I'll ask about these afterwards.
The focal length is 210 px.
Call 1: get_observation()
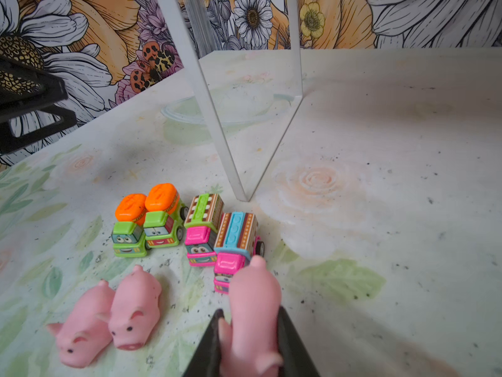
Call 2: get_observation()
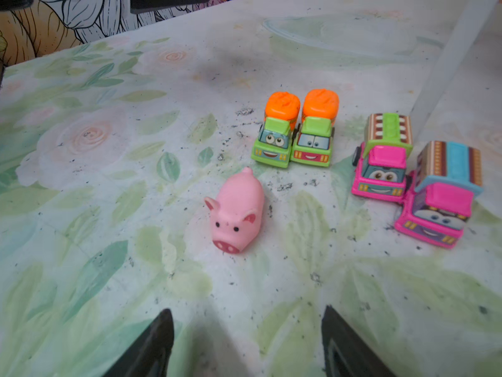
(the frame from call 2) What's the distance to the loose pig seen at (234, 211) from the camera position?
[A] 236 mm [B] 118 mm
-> [B] 118 mm
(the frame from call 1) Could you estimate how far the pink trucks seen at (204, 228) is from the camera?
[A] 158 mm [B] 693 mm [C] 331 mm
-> [A] 158 mm
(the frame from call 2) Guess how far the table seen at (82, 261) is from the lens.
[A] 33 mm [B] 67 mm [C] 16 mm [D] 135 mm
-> [D] 135 mm
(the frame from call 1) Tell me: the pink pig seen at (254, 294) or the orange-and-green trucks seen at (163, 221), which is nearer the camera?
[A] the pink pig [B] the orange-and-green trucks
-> [A] the pink pig
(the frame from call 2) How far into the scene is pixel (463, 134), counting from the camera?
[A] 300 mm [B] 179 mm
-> [B] 179 mm
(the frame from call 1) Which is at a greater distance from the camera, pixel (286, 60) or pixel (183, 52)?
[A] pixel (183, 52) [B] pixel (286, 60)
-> [B] pixel (286, 60)
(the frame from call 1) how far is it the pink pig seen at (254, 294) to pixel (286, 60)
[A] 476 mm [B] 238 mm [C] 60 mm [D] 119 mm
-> [A] 476 mm
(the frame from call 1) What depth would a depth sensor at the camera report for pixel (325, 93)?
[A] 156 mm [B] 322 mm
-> [B] 322 mm
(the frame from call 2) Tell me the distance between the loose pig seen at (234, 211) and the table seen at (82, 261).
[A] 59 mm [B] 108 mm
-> [B] 108 mm
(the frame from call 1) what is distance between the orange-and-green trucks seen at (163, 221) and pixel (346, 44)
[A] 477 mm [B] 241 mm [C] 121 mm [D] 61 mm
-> [A] 477 mm
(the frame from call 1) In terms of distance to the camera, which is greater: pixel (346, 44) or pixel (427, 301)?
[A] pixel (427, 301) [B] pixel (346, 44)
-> [B] pixel (346, 44)
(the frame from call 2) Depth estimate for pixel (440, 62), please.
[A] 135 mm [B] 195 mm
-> [A] 135 mm
